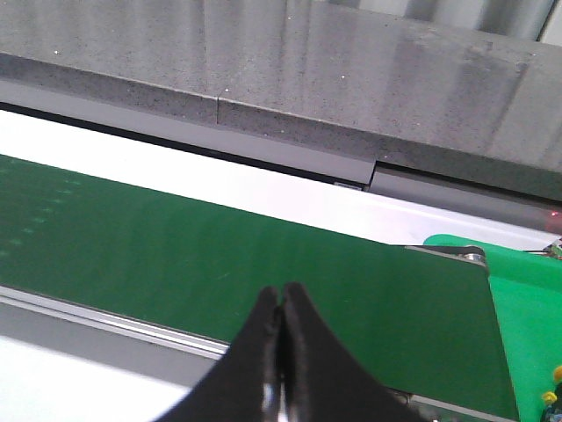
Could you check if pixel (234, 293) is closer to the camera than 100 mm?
No

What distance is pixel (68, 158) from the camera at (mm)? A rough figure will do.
572

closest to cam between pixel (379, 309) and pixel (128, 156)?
pixel (379, 309)

